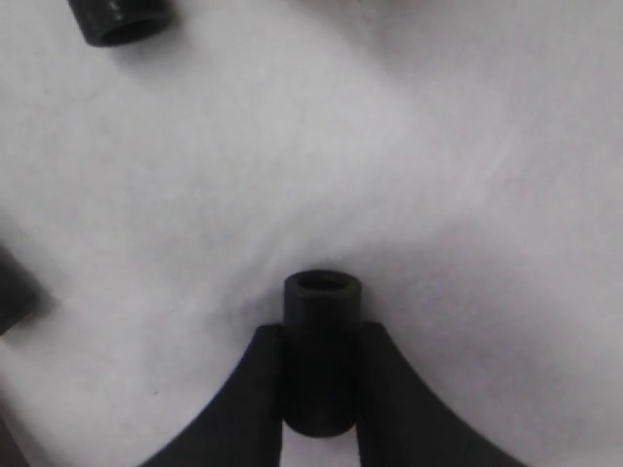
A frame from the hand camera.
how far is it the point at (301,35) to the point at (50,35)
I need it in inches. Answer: As the crow flies, the point at (301,35) to the point at (50,35) is 2.1 in.
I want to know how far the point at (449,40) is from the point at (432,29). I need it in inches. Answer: The distance of the point at (449,40) from the point at (432,29) is about 0.2 in.
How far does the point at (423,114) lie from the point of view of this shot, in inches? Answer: Relative to the camera, the point at (423,114) sits at a depth of 4.4 in.
